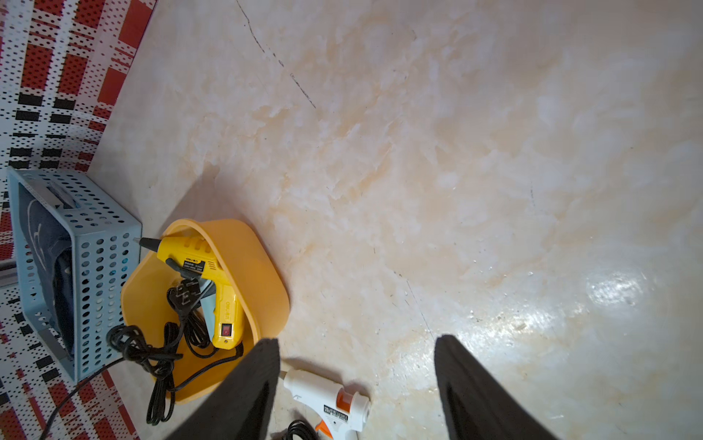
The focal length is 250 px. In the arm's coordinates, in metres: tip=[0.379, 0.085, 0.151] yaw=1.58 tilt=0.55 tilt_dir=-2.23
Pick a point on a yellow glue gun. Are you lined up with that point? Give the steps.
Yellow glue gun: at (201, 267)
Going straight down, the gripper lands at: (422, 257)
Gap right in the picture ≈ -0.220 m
Gap up in the picture ≈ -0.023 m
Picture right, in the arm's axes = (cos(yaw), sin(yaw)) = (cos(1.58), sin(1.58)) = (-0.009, 1.000)
Picture up, in the arm's axes = (-sin(yaw), cos(yaw)) = (-1.000, -0.009)
Move = gap right · picture right + gap up · picture up = -0.220 · (-0.009, 1.000) + (-0.023) · (-1.000, -0.009) = (0.025, -0.220) m
New position = tip + move = (0.379, 0.085) + (0.025, -0.220) = (0.404, -0.135) m
Distance to move = √(0.025² + (-0.220)²) = 0.221 m
Lined up (within 0.02 m)? 0.221 ≥ 0.02, so no
